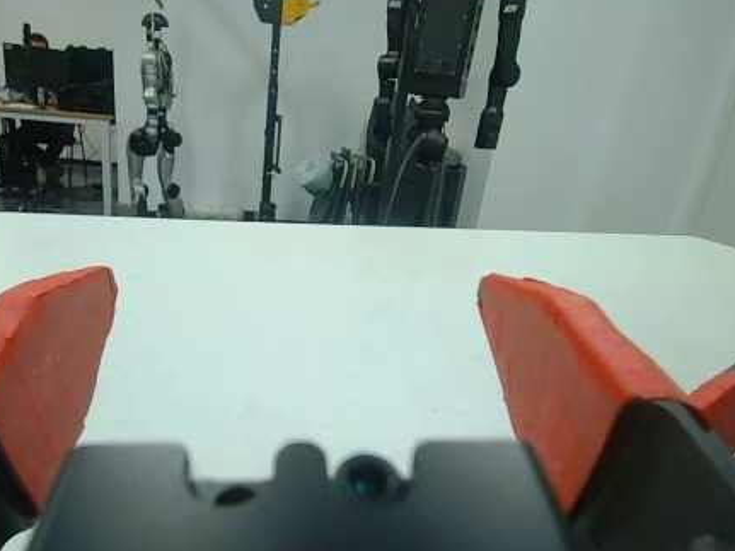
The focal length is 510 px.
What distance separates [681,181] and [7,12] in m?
3.879

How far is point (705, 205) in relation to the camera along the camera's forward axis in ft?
9.700

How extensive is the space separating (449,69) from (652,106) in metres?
1.372

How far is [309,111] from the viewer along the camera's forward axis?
298.9 cm

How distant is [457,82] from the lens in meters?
1.993

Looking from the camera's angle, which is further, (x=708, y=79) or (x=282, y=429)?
(x=708, y=79)

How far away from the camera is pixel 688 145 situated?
2.879 m

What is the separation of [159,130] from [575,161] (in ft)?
6.706

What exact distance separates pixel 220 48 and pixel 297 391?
9.535ft

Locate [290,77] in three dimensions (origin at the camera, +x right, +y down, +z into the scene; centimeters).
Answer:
(-42.8, -107.9, 291.8)

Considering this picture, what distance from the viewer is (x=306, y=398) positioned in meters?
0.285

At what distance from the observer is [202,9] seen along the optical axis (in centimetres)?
272.2

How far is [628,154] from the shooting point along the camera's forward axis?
2.824 metres

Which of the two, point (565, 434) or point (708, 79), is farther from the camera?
point (708, 79)

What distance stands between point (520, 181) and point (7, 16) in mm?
3081

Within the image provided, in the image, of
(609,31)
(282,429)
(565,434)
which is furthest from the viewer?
(609,31)

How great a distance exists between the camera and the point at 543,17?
2551mm

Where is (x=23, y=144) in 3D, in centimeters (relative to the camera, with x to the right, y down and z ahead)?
(-197.0, -76.1, 281.5)

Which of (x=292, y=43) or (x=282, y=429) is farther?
(x=292, y=43)

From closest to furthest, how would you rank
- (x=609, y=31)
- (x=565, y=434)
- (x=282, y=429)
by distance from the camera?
(x=565, y=434) < (x=282, y=429) < (x=609, y=31)

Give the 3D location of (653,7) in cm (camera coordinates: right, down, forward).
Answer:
(129.4, -121.0, 264.5)

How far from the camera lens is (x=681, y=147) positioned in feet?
9.433

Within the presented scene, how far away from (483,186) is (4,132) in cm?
263.5
